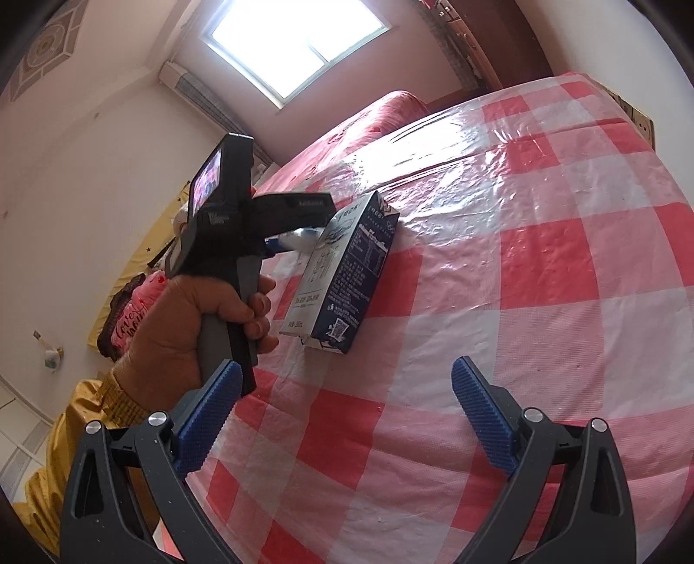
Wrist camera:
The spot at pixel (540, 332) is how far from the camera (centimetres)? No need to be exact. Its depth is about 10 centimetres.
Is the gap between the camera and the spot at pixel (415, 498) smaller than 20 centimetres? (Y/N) Y.
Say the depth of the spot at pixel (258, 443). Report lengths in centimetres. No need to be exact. Roughly 19 centimetres.
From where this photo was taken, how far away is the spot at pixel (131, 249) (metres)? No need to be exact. 1.80 metres from the camera.
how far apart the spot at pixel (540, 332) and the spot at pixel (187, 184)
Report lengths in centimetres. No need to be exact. It comes to 297 centimetres.
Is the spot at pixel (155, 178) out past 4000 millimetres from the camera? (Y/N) N.
